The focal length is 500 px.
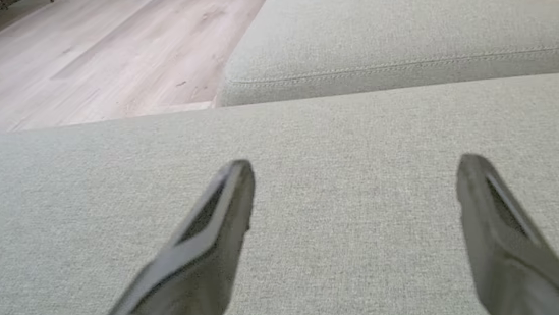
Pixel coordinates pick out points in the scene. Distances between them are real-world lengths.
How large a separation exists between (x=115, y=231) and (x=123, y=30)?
209.2 cm

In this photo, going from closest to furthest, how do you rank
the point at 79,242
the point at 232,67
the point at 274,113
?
the point at 79,242, the point at 274,113, the point at 232,67

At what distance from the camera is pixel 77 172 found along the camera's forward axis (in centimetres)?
48.9

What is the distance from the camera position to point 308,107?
1.682 ft

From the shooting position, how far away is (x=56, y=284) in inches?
14.19

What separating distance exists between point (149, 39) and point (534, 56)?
1787 millimetres

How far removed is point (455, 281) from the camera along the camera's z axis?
10.83 inches

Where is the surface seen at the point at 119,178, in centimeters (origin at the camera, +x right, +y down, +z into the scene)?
(-13.6, 1.8, 45.6)

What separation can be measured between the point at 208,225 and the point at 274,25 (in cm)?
73.7

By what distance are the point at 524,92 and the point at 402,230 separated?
0.215 meters

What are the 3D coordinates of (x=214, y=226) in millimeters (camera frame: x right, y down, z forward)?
(-11, 12, 91)

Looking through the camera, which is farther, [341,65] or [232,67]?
[232,67]

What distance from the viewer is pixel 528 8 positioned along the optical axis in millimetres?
653

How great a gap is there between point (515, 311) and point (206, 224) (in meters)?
0.055

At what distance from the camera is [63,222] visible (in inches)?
16.58

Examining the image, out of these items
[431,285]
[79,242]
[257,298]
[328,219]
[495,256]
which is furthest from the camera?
[79,242]

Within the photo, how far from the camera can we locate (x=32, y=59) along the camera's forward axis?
7.329 feet

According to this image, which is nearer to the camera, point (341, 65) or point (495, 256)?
point (495, 256)

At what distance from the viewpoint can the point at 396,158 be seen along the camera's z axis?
38.0cm

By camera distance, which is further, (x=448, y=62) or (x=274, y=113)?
(x=448, y=62)

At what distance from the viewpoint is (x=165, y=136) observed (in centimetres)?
51.8

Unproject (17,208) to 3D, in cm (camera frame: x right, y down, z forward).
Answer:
(-21.9, 4.3, 45.7)

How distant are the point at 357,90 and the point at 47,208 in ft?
1.282
